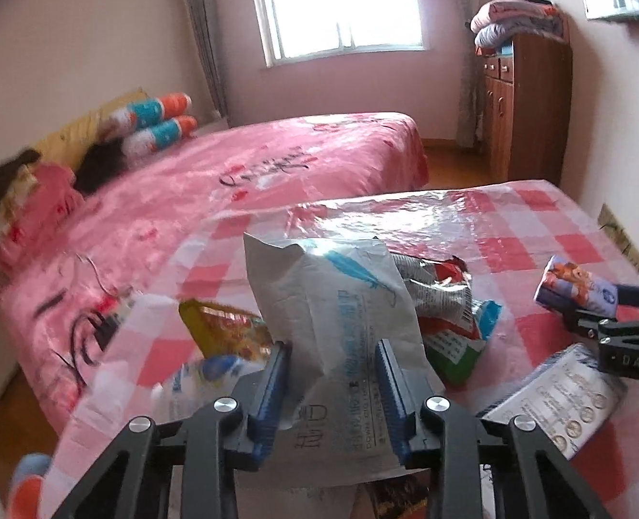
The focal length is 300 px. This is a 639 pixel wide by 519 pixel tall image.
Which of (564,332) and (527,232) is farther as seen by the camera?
(527,232)

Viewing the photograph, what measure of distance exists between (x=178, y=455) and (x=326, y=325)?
0.076 meters

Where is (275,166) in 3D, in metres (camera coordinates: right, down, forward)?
(-0.135, -0.284, 0.866)

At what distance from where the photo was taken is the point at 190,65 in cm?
230.2

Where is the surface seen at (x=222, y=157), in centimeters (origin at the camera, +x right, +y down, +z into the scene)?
(-41.1, -43.5, 115.1)

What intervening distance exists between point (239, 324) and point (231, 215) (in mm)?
300

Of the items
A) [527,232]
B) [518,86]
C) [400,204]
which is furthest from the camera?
[518,86]

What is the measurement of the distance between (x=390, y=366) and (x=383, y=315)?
0.039m

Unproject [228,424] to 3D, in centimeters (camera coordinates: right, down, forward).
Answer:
(-2.5, 4.4, 6.7)

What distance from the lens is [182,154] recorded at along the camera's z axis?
4.915 ft

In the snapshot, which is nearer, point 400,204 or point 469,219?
point 469,219

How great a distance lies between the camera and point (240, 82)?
2.437m

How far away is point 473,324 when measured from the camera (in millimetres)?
161

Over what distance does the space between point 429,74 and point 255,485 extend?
2556 millimetres

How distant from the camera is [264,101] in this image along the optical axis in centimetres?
248.7

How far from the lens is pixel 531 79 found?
2.834 ft

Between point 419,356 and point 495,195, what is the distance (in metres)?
0.332

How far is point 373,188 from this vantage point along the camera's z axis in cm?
72.7

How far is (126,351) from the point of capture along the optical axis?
24.0 centimetres

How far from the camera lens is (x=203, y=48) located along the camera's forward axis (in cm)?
215.9

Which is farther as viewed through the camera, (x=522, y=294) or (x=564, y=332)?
(x=522, y=294)

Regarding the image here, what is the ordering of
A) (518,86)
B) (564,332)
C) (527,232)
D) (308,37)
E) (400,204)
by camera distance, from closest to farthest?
1. (564,332)
2. (527,232)
3. (400,204)
4. (518,86)
5. (308,37)

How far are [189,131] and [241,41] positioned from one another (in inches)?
46.04
